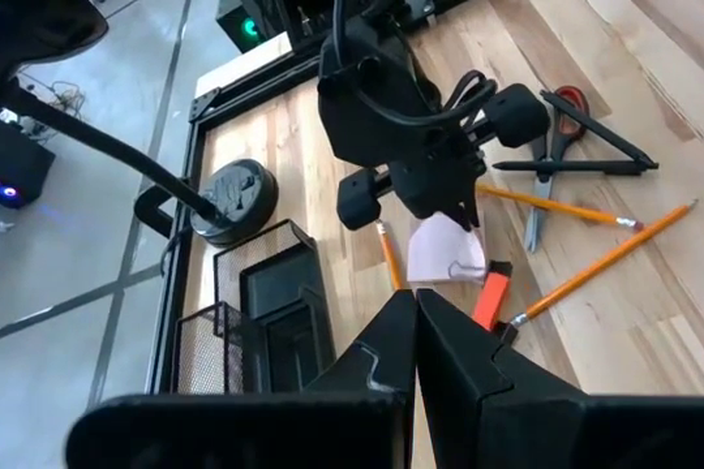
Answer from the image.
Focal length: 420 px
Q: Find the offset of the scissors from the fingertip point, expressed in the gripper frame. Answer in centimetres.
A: right by 17.9; up by 1.2; forward by 34.3
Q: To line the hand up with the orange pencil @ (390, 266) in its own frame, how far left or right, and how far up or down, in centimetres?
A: left by 0.4; down by 12.1
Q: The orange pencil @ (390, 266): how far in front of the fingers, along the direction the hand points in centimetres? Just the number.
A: 30.4
